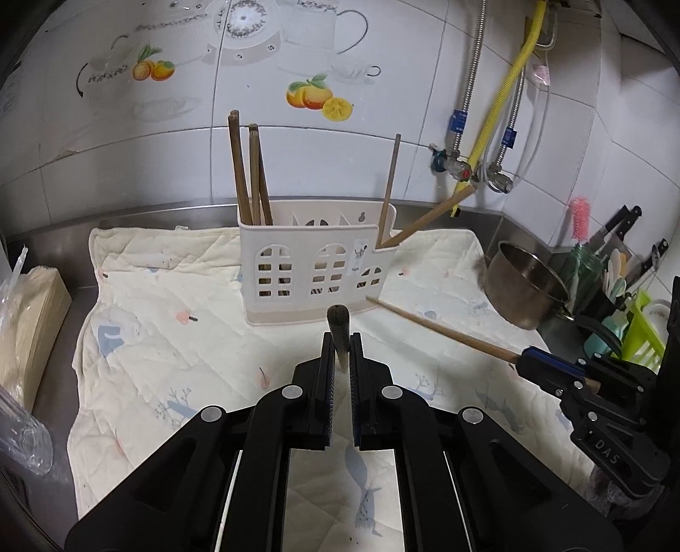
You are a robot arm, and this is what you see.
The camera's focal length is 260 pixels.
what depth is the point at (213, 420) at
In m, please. 0.067
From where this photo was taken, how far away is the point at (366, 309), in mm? 375
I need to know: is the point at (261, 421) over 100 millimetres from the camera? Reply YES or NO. NO
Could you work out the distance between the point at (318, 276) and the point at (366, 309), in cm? 11.1
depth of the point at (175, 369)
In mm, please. 237
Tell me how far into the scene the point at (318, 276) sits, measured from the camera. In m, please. 0.296
